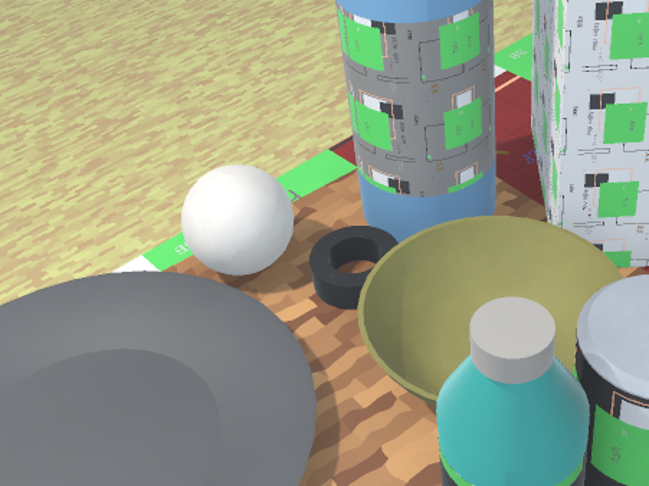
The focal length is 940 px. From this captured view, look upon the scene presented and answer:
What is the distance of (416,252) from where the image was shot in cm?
53.1

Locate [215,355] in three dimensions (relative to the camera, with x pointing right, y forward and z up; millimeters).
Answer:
(-59, 528, -62)

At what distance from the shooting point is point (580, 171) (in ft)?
1.654

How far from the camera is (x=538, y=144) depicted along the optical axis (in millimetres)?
617

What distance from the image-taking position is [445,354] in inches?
20.13

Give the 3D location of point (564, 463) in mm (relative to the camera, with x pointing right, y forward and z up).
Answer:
(88, 340, -81)

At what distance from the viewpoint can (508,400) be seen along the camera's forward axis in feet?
1.083

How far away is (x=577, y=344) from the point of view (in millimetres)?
358

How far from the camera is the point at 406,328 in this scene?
0.517 m

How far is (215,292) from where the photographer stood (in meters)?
0.556

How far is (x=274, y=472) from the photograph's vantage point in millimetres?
457
